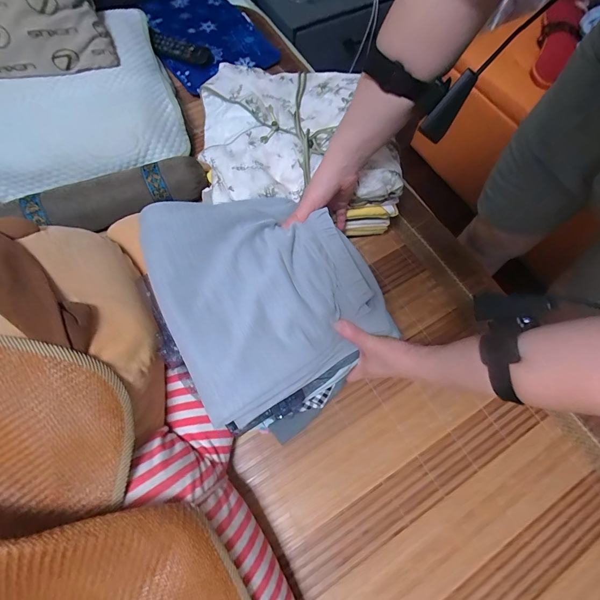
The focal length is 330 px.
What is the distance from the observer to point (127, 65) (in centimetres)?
68.9

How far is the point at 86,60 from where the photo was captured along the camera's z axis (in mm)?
657

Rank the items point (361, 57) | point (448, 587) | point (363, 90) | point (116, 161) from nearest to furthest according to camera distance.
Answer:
point (363, 90) < point (448, 587) < point (116, 161) < point (361, 57)

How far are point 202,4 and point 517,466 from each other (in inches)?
49.11

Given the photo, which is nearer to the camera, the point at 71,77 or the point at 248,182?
the point at 248,182

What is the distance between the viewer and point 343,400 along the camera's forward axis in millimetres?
514

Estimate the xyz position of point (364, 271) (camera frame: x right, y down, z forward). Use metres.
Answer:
(0.081, -0.036, 0.409)

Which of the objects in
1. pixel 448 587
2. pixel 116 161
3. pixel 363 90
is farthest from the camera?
pixel 116 161

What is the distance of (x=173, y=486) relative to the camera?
1.175 ft

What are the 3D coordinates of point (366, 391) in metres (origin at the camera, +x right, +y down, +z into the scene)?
(0.106, 0.146, 0.520)

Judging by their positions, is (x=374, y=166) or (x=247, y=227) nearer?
(x=247, y=227)

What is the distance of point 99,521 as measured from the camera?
29.2 centimetres

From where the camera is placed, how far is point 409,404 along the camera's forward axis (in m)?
0.517

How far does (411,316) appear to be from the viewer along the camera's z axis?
573mm

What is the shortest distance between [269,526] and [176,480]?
17.2 centimetres

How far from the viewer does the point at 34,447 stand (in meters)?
0.319

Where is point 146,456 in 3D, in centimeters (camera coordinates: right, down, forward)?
(-17.3, 17.6, 36.8)

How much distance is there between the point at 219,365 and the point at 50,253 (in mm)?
265

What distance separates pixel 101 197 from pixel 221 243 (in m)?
0.325

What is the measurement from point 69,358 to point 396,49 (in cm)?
47.3

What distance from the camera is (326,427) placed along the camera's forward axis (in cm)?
49.8

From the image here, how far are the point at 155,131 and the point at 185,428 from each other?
54.8 centimetres
